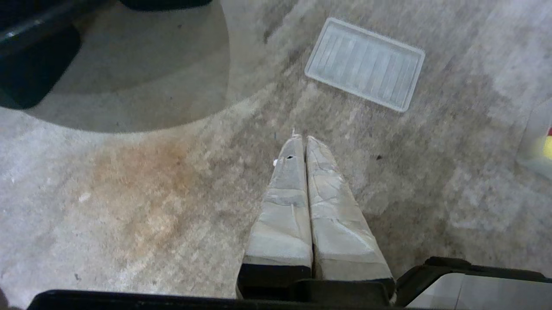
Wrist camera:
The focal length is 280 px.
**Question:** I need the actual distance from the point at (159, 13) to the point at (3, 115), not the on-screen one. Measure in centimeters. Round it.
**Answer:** 46 centimeters.

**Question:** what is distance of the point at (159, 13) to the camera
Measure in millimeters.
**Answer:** 754 millimeters.

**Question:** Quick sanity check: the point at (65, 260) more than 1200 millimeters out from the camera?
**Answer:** No.

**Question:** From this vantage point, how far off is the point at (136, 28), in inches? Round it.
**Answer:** 29 inches.

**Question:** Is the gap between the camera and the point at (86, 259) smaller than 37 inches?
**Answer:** Yes.

